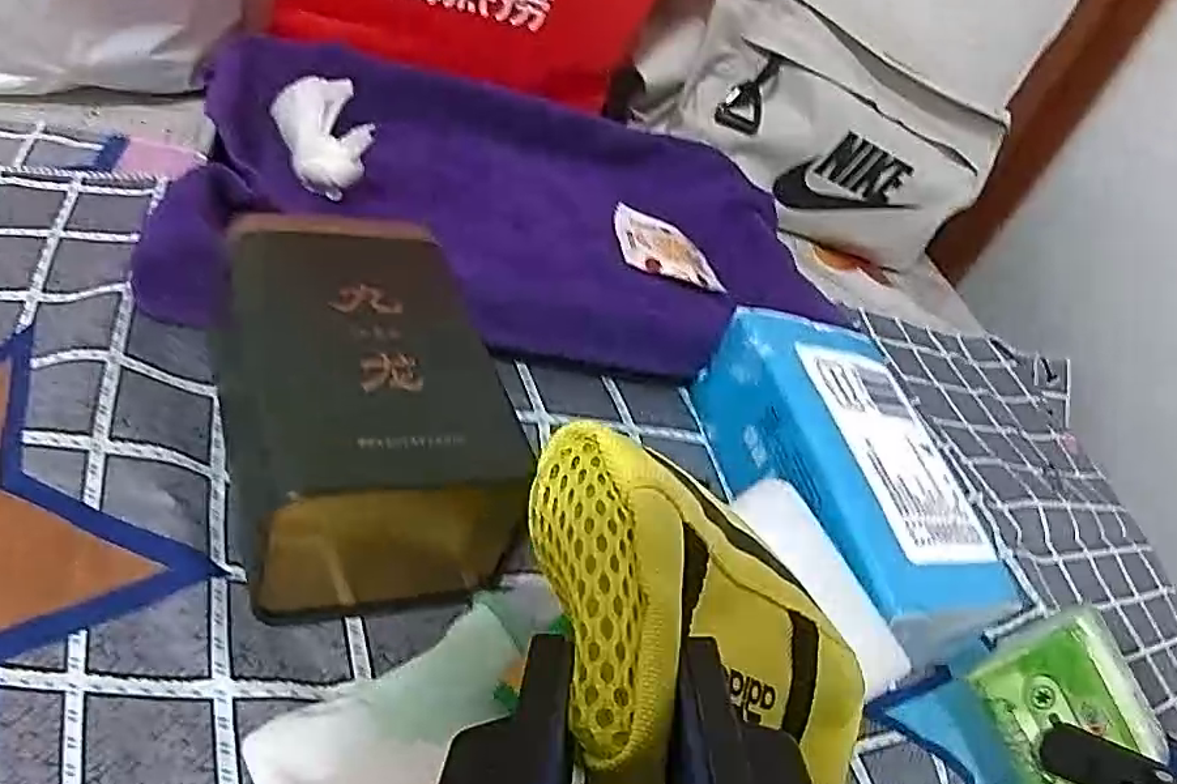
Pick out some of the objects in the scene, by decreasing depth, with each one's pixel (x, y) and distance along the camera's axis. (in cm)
- small white packet: [648, 243]; 46.1 cm
- purple cloth: [519, 194]; 44.6 cm
- crumpled white tissue: [306, 113]; 35.9 cm
- blue tissue pack: [819, 409]; 32.3 cm
- dark green box: [378, 452]; 20.0 cm

